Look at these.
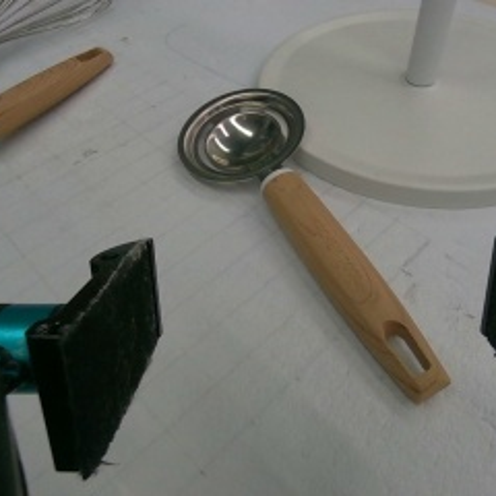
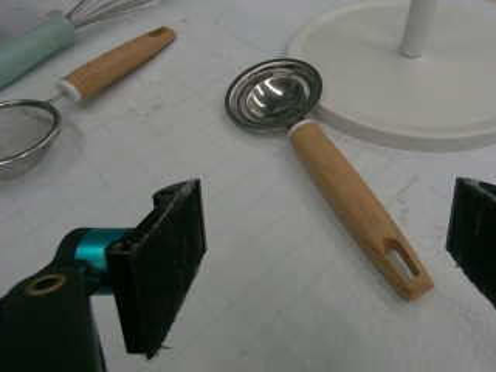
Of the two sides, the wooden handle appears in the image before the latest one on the right.
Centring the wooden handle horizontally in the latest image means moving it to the left.
